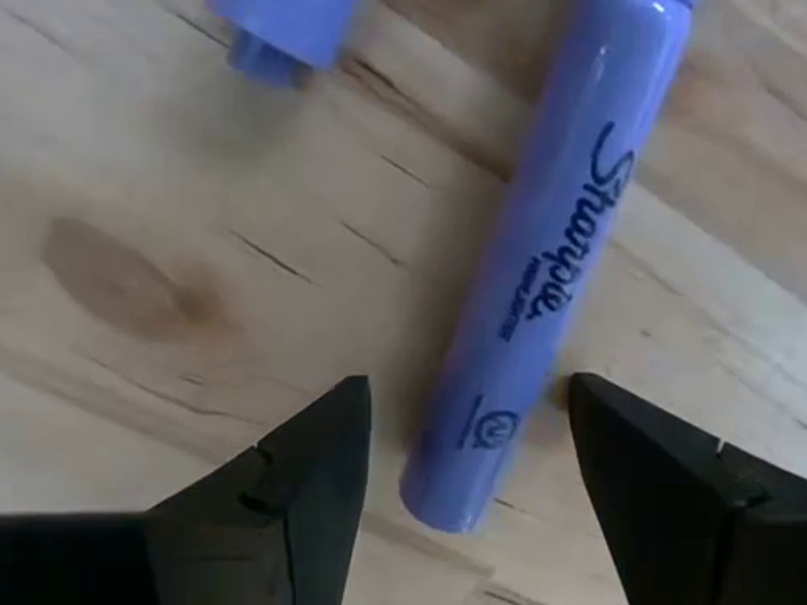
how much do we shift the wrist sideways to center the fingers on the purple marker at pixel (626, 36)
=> Right 1.8 centimeters.
